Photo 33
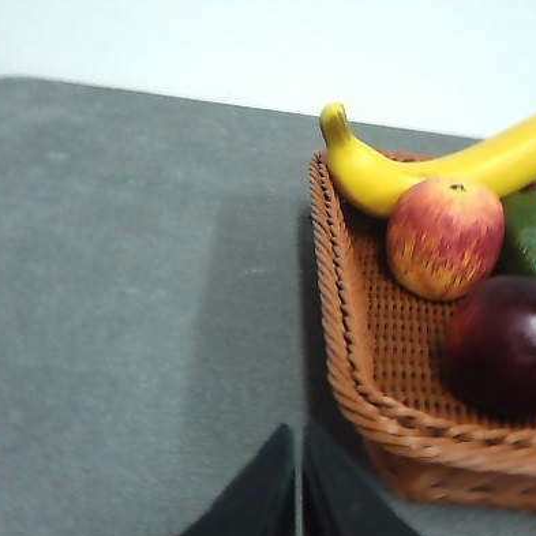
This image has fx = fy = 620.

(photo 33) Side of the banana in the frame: right.
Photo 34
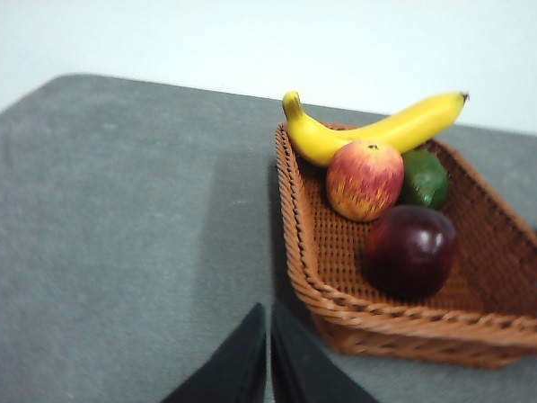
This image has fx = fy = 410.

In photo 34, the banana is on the right.
